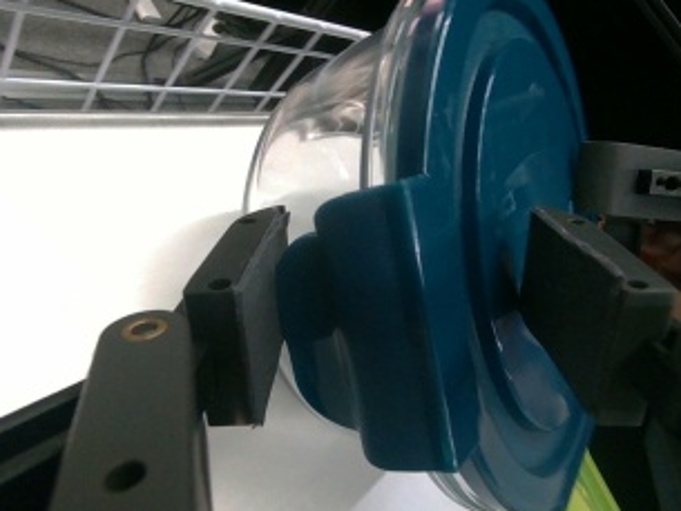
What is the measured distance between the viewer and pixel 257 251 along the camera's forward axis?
0.091 m

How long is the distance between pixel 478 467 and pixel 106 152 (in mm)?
145

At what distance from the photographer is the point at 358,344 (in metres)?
0.088

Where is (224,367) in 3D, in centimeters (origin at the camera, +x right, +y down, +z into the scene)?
(-1.9, 1.8, 8.0)

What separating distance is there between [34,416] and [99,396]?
0.054 feet

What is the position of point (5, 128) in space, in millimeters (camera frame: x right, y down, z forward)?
(-96, -36, 145)

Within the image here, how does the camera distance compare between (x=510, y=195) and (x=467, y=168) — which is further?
(x=510, y=195)

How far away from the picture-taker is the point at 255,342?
84 mm

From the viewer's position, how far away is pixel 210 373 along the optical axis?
79 mm

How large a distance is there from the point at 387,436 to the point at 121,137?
136 mm

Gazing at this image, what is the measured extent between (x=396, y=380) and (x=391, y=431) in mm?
11

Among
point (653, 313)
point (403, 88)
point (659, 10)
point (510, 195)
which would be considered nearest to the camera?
point (653, 313)

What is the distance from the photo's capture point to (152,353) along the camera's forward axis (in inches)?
2.72

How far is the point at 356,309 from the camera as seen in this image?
0.087 m

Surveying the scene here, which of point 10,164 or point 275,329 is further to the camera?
point 10,164

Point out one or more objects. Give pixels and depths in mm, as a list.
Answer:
- blue clasp [394, 324]: 84 mm

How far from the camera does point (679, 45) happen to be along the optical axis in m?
0.998

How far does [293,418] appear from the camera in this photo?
0.509ft
